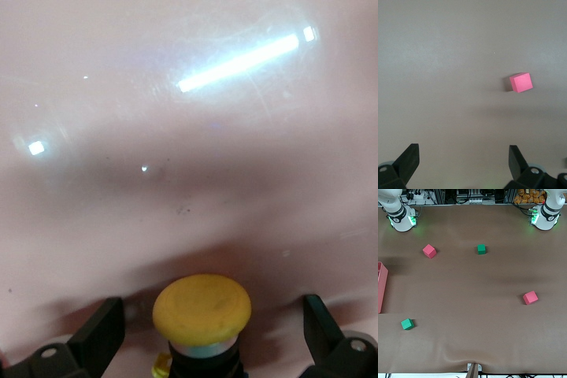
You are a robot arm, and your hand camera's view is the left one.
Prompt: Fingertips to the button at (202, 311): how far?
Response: I'd put it at 0.040 meters.

